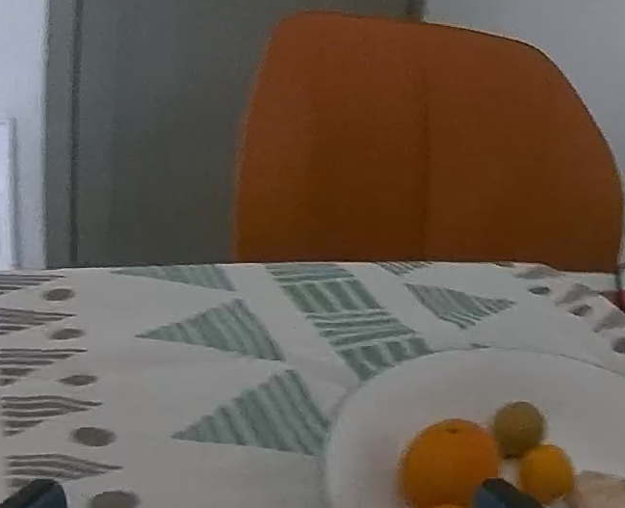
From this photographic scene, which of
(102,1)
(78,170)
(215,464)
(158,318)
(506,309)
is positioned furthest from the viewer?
(78,170)

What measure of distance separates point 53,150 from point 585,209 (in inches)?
46.35

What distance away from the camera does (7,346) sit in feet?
1.15

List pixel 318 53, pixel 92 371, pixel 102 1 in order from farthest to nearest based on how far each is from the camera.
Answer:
pixel 102 1 > pixel 318 53 > pixel 92 371

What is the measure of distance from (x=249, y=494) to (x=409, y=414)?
76 millimetres

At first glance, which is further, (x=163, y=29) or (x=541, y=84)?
(x=163, y=29)

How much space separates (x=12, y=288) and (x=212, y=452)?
0.19m

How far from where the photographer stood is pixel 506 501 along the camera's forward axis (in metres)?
0.13

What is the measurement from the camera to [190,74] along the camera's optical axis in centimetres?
157.1

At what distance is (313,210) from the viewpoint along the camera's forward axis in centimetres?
68.5

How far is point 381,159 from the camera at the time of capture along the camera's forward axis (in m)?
0.75

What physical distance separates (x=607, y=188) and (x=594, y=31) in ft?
1.69

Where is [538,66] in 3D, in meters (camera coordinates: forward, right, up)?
(0.812, 0.271, 0.228)

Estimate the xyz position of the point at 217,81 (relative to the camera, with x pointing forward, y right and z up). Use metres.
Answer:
(1.600, -0.214, 0.396)

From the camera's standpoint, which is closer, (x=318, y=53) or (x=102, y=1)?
(x=318, y=53)

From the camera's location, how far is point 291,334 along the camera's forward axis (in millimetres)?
397

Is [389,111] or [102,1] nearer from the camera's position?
[389,111]

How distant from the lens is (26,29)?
142.0 centimetres

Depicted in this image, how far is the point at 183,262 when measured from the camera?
1.74m

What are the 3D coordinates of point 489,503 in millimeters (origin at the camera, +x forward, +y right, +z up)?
(131, 35, -48)

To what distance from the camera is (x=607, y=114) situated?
1.15 m

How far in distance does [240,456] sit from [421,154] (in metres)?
0.54

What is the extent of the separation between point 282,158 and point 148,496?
43.8cm
